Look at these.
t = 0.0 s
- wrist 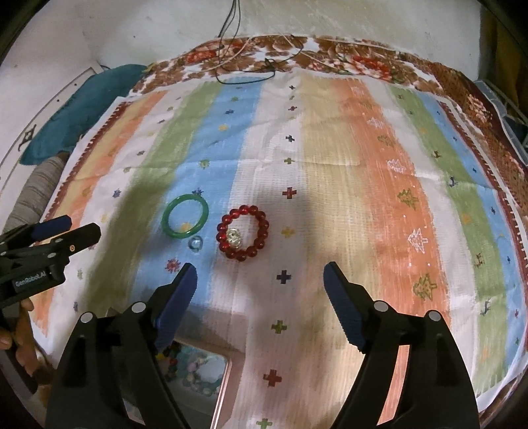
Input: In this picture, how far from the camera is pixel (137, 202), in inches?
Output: 12.1
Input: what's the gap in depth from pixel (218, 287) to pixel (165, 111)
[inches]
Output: 9.7
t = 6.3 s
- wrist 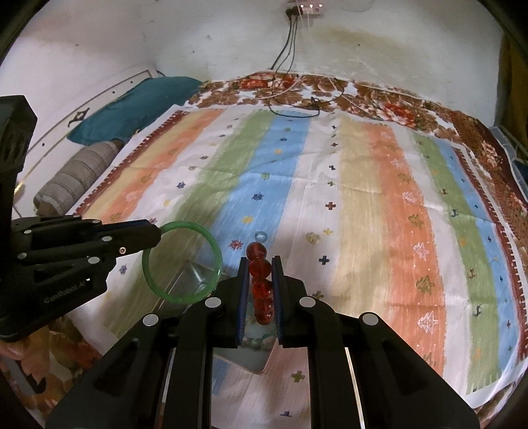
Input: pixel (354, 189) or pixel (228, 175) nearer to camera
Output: pixel (354, 189)
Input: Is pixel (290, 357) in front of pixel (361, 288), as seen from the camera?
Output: Yes.
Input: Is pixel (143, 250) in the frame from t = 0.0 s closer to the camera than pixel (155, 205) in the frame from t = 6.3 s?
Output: Yes.
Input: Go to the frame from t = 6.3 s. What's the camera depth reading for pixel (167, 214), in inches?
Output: 15.2
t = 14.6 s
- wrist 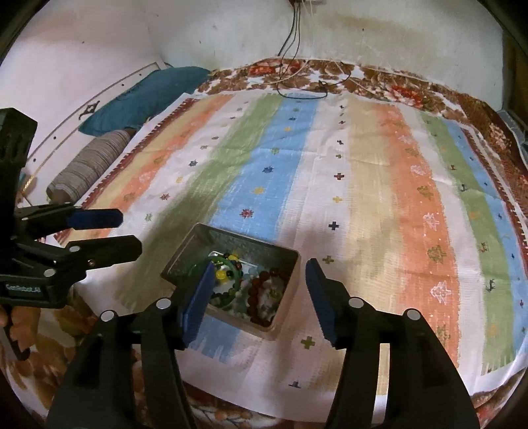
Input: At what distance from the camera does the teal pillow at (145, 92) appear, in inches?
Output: 27.4
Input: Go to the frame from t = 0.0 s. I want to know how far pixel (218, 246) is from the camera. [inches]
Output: 9.9
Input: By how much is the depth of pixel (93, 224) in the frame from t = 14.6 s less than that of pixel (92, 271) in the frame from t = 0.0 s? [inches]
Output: 3.8
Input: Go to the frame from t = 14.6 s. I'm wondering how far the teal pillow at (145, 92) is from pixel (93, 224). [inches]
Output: 35.2
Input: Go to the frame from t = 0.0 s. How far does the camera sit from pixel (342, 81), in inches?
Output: 18.4
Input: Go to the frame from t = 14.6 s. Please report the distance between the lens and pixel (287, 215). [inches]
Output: 12.9
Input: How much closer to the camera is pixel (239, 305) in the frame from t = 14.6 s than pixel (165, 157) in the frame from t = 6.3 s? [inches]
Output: 12.0
